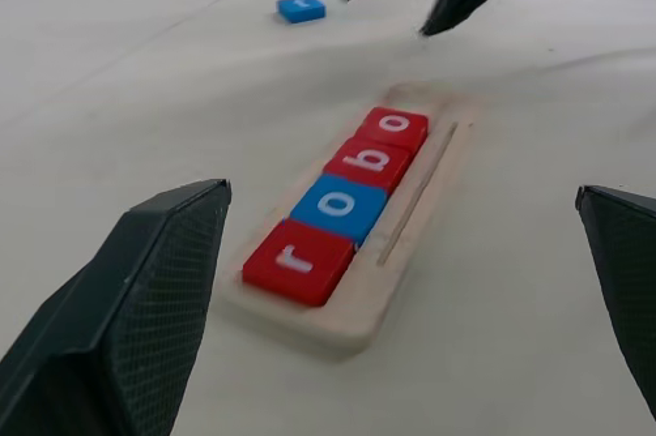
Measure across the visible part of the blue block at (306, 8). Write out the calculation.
Actual span ≈ 4.0 cm
Endpoints: (277, 13), (325, 5)
Apparent span = √((325 - 277)² + (13 - 5)²) = 49 px
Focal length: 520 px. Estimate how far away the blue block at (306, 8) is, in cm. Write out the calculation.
Distance = focal length · actual span / apparent span = 520 · 4.0 / 49 = 42.4 cm
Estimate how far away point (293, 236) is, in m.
0.20
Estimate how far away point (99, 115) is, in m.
0.30
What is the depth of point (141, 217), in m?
0.07
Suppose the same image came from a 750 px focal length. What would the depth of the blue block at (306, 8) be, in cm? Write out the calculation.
Distance = focal length · actual span / apparent span = 750 · 4.0 / 49 = 61.2 cm
